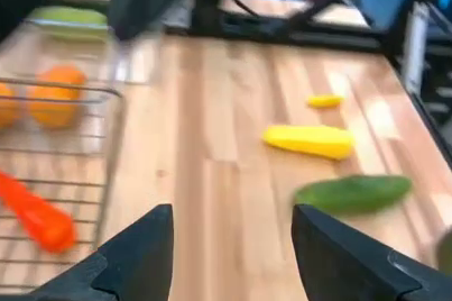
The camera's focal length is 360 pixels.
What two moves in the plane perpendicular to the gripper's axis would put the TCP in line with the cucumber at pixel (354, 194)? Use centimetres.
17.6 cm right, 13.3 cm down
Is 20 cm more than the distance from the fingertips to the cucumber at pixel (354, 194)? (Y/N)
N
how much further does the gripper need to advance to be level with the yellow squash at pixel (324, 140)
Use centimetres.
37.6 cm
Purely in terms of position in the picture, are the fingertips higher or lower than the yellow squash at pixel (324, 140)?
lower
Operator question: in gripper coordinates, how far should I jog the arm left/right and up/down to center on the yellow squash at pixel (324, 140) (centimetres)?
15.8 cm right, 8.9 cm down
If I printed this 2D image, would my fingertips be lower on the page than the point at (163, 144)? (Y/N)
Y
